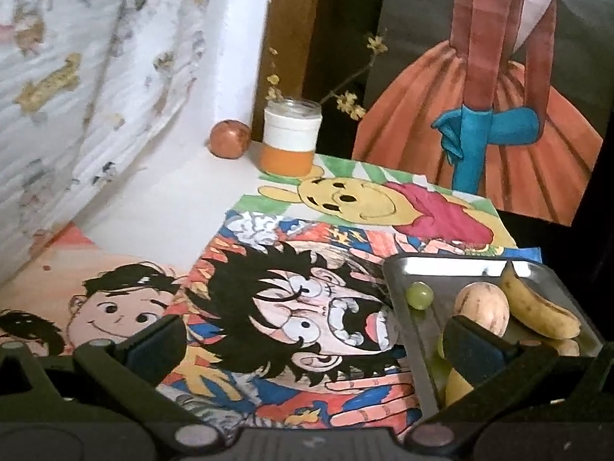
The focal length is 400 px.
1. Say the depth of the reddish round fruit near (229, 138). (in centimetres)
around 61.0cm
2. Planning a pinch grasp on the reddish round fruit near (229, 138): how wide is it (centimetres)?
around 6.5cm
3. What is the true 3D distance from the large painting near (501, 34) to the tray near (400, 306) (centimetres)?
around 71.1cm
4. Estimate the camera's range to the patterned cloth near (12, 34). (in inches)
around 7.2in
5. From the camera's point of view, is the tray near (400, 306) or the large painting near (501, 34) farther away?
the large painting
